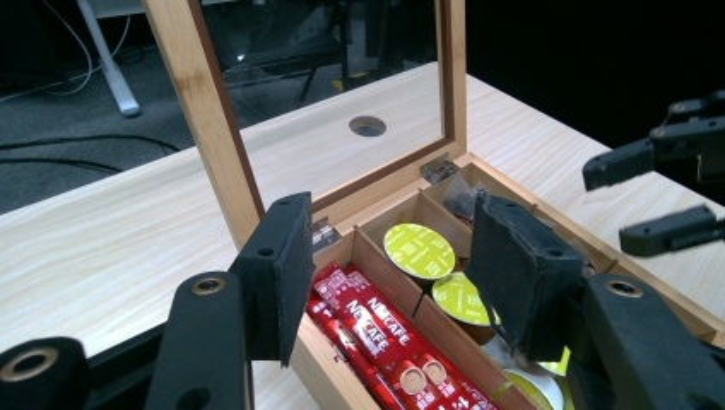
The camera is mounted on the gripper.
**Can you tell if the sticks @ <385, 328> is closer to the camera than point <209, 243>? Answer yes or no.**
Yes.

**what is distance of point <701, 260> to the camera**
38.1 cm.

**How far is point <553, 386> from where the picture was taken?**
22.6 cm.

